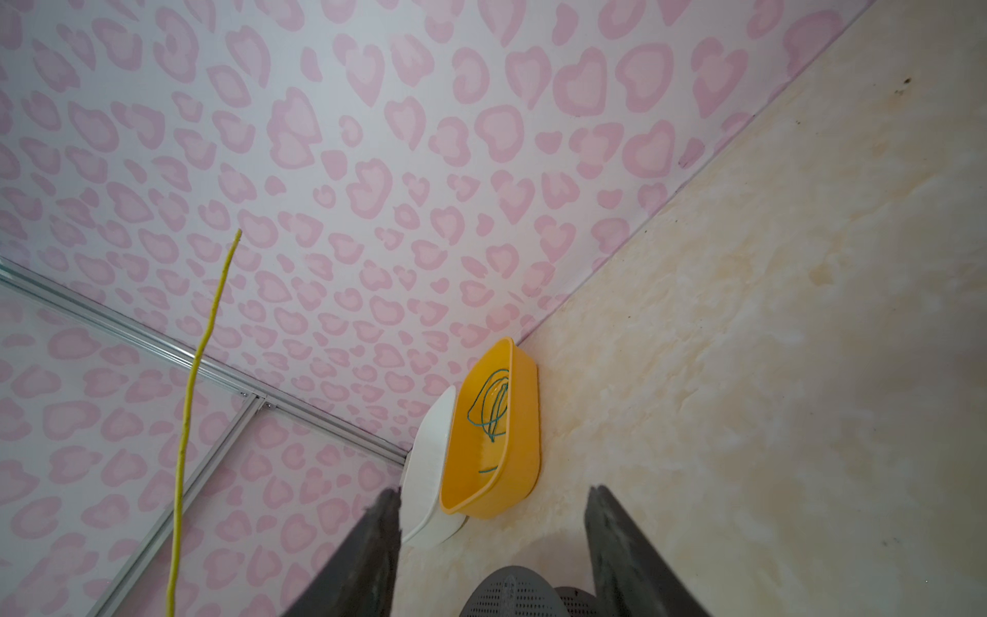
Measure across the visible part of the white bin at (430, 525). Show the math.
Real size ≈ 24.2 cm
Opposite edges: (424, 416), (435, 545)
Apparent size = sqrt((435 - 424)^2 + (545 - 416)^2) = 129 px
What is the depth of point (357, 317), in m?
0.72
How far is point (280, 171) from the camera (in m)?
0.57
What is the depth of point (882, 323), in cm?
22.8
